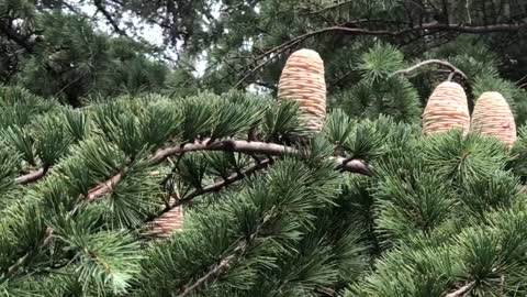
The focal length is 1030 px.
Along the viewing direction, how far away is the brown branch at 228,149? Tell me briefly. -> It's about 106.9 centimeters away.
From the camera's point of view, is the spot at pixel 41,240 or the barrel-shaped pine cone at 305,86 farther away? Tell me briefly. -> It would be the barrel-shaped pine cone at 305,86.
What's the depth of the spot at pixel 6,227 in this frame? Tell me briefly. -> Roughly 89.2 centimeters.
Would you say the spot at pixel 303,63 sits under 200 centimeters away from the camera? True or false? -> true
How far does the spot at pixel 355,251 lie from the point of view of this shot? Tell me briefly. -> About 112.2 centimeters.
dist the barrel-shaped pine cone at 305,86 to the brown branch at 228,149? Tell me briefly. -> It's about 15.2 centimeters.
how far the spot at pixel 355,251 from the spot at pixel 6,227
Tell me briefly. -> It's about 39.9 centimeters.
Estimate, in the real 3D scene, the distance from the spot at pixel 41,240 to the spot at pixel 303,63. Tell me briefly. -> approx 42.3 centimeters
